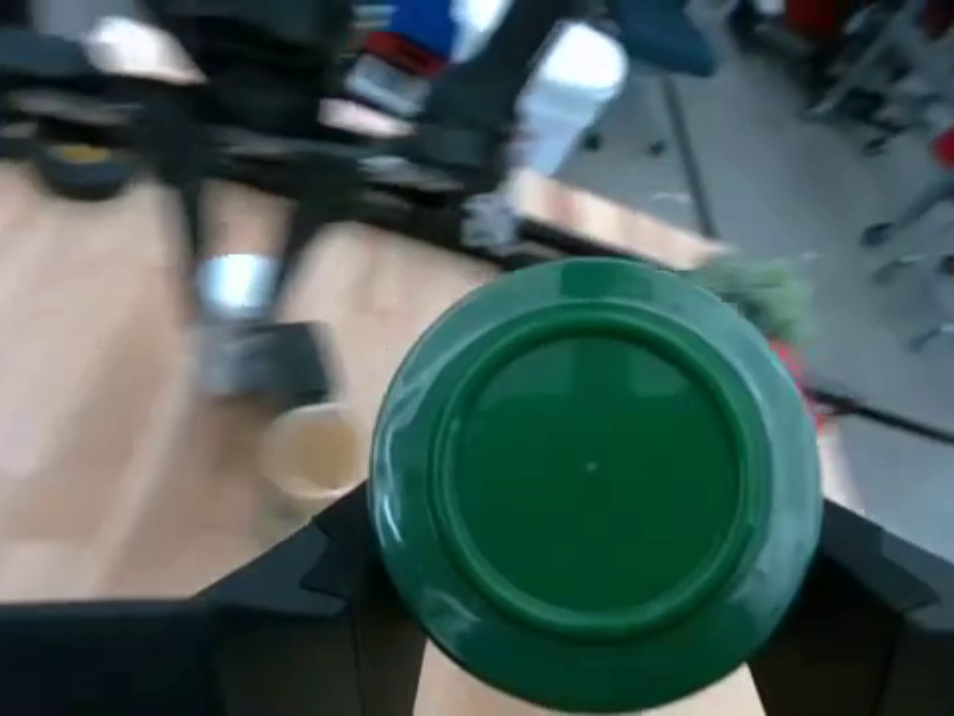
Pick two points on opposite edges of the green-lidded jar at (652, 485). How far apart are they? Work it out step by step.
Real span ≈ 4.5 cm
Opposite edges: (370, 485), (819, 485)
Span in the image = 819 − 370 = 449 px
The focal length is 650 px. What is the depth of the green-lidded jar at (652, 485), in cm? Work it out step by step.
Depth = focal length × real span / span in the image = 650 × 4.5 / 449 = 6.5 cm
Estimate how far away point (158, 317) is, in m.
0.48
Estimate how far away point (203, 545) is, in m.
0.41
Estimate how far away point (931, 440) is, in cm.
247.0
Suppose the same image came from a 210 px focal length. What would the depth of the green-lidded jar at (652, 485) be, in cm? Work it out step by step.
Depth = focal length × real span / span in the image = 210 × 4.5 / 449 = 2.1 cm
